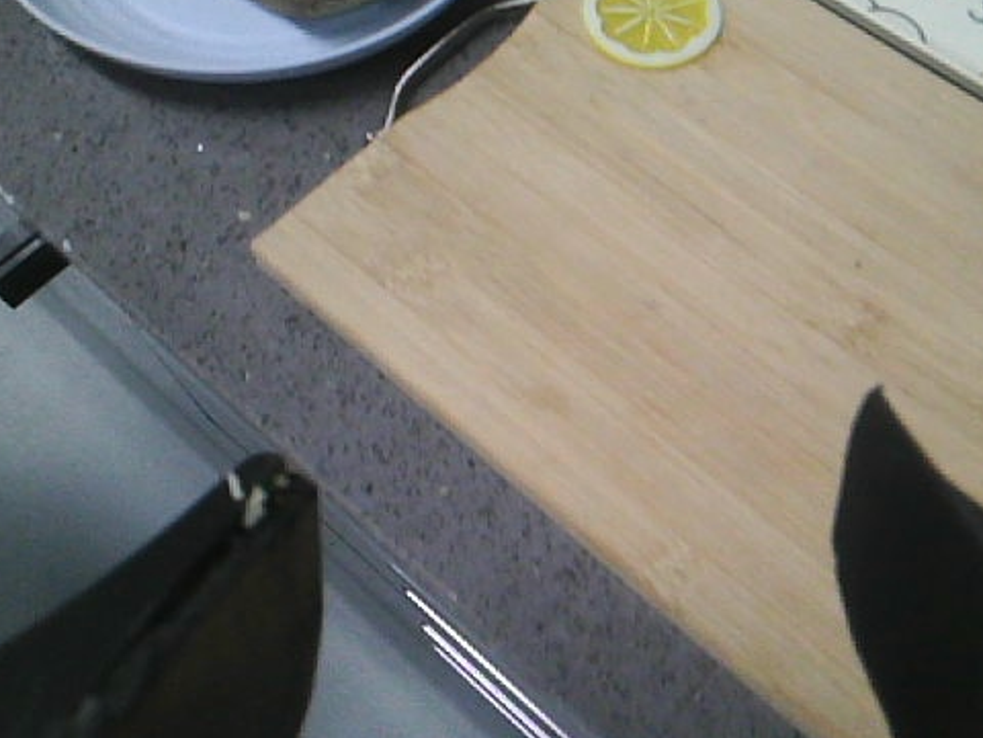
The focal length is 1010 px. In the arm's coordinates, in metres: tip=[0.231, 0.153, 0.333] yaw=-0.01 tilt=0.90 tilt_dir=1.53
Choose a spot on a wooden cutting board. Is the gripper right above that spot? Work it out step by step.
Wooden cutting board: at (646, 281)
Spot straight below the gripper: (550, 735)
Gap right in the picture ≈ 0.035 m
Gap up in the picture ≈ 0.142 m
Picture right, in the arm's axes = (cos(yaw), sin(yaw)) = (cos(-0.01), sin(-0.01)) = (1.000, -0.010)
Picture up, in the arm's axes = (-sin(yaw), cos(yaw)) = (0.010, 1.000)
Move = gap right · picture right + gap up · picture up = 0.035 · (1.000, -0.010) + 0.142 · (0.010, 1.000) = (0.036, 0.142) m
Target = tip + move = (0.231, 0.153) + (0.036, 0.142) = (0.267, 0.295) m
Distance to move = √(0.036² + 0.142²) = 0.146 m
Lined up (within 0.02 m)? 0.146 ≥ 0.02, so no
